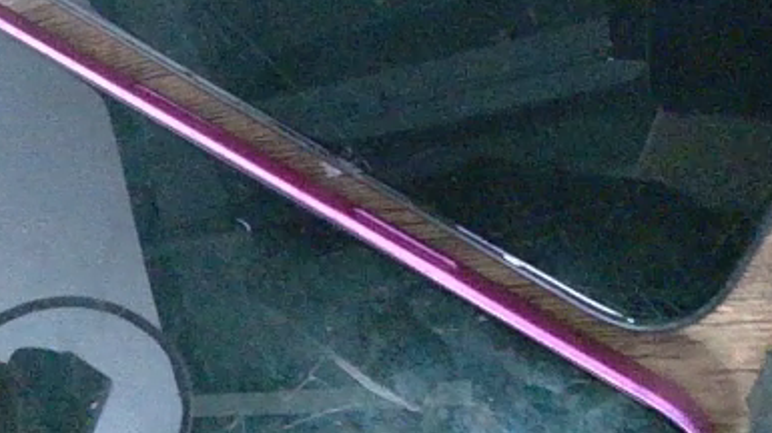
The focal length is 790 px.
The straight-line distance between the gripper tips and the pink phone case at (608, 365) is 29 millimetres.
